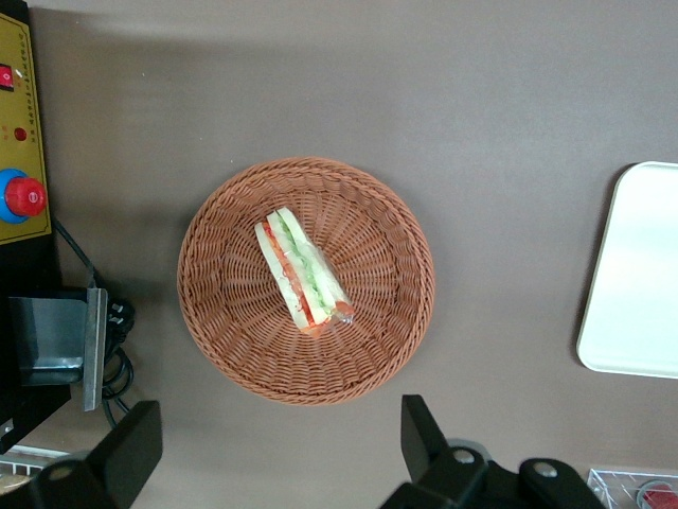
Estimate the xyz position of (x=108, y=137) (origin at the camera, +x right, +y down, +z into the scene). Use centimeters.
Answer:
(-28.1, -14.8, 49.2)

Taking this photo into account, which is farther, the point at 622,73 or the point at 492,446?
the point at 492,446

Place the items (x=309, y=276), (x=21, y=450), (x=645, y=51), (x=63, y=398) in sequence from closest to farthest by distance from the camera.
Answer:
(x=309, y=276), (x=645, y=51), (x=63, y=398), (x=21, y=450)

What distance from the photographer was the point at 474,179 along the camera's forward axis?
0.491m

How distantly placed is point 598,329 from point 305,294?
38.4 centimetres

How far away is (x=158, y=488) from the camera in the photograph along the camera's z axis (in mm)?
597

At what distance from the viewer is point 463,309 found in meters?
0.526

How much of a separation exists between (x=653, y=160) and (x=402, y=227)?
1.022ft

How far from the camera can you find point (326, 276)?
427 millimetres

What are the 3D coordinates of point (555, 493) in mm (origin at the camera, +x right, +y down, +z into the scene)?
(47, 51, 90)

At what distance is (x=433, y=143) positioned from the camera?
1.586ft

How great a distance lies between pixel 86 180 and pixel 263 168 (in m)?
0.240

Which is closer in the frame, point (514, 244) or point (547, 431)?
point (514, 244)

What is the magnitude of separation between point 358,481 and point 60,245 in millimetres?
512

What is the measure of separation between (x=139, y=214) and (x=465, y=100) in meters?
0.417

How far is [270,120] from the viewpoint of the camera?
18.99 inches

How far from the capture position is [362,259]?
50.2cm

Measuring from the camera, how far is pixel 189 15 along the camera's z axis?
462 mm

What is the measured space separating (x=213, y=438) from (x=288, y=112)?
1.477 feet

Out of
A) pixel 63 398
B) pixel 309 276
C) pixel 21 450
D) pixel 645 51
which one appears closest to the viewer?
pixel 309 276

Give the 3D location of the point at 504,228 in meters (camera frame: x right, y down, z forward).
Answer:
(0.200, -0.039, 0.503)

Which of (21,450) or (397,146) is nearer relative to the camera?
(397,146)

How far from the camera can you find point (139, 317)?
1.770ft
